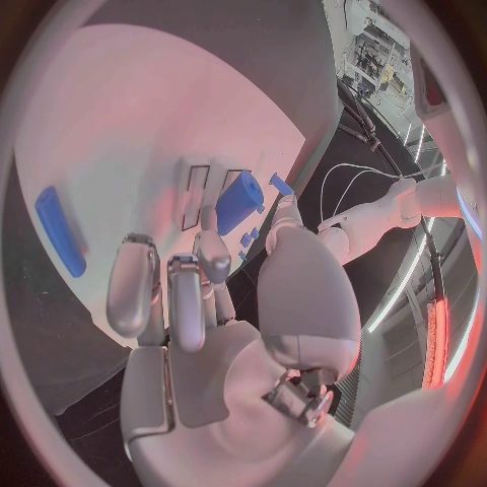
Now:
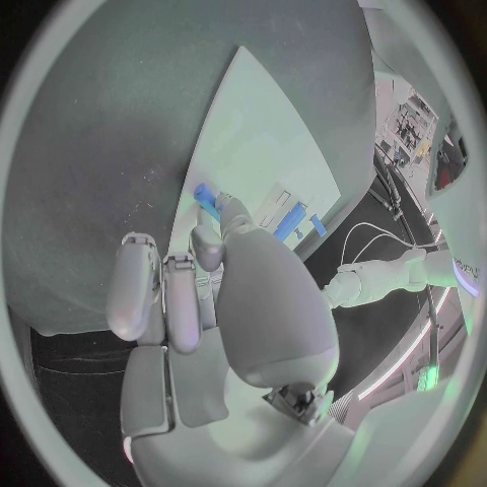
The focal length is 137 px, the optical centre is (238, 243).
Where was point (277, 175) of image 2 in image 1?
[170, 149]
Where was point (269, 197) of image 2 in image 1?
[177, 187]
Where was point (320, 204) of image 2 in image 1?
[278, 160]
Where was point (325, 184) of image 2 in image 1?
[276, 130]
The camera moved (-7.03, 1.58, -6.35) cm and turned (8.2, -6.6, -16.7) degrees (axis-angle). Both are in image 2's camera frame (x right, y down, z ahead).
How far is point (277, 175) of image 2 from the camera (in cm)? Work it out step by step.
Match in image 1: (170, 149)
Lens distortion: too large to triangulate
Depth ~ 15.6 cm
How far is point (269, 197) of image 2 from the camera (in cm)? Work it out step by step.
Match in image 1: (177, 187)
Lens distortion: too large to triangulate
Depth ~ 17.9 cm
